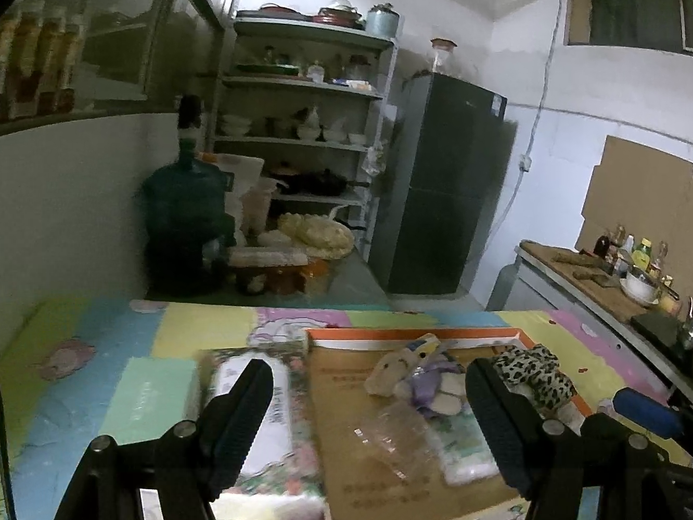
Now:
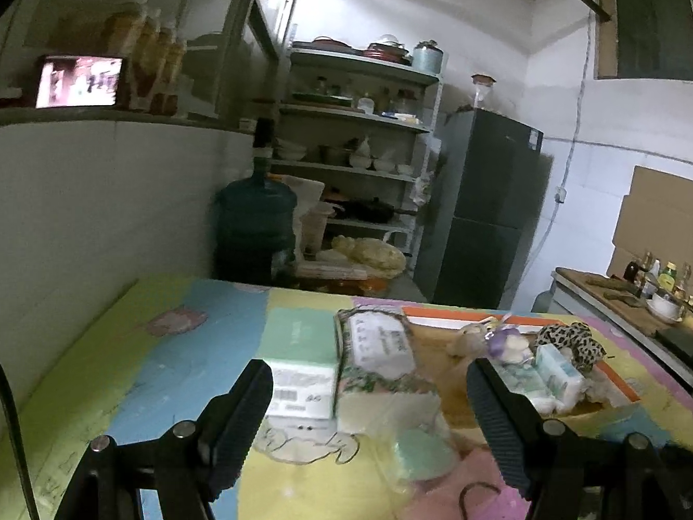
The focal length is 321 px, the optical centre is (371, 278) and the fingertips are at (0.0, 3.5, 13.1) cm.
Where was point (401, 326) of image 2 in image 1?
[287, 376]
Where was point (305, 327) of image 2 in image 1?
[152, 390]
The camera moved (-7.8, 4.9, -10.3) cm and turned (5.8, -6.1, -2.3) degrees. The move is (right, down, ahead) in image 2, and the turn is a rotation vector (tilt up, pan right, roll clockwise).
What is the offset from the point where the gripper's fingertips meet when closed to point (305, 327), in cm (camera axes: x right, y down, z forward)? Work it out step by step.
In image 1: (152, 390)
Lens distortion: too large to triangulate
Depth by eye ≈ 29.0 cm
Right of the camera ≈ -6.2 cm
Down from the camera ≈ 4.6 cm
Offset = (right, down, depth) - fingertips = (-6.2, 4.6, 29.0) - (0.0, 3.5, 13.1) = (-6.2, 1.1, 15.9) cm
Would the fingertips close on that exact spot? no
